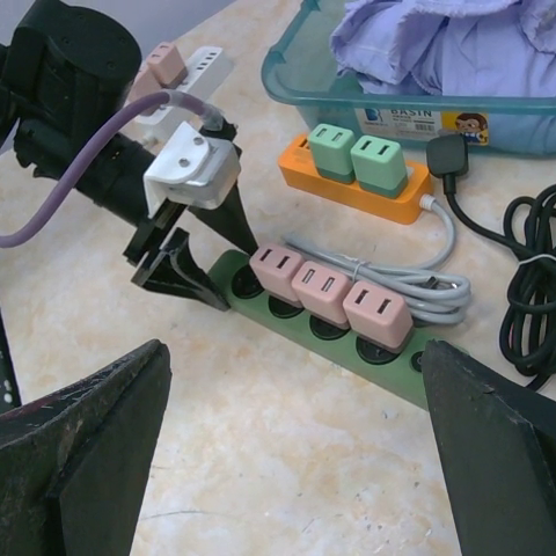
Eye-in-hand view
Query: Please give distance of the orange power strip at (x=400, y=209) from the green socket strip at (x=396, y=375). No need to be exact.
Result: 16cm
Query: Which of the green socket strip at (x=396, y=375) and the orange power strip at (x=400, y=209) is at the greater distance from the camera?
Result: The orange power strip
Query: How far off is the teal adapter at (x=379, y=156) from whoever took this picture? No need to be exact.
Result: 42cm
Query: I'd like to know the width of the teal adapter at (x=379, y=156). No need to be exact.
Result: 4cm
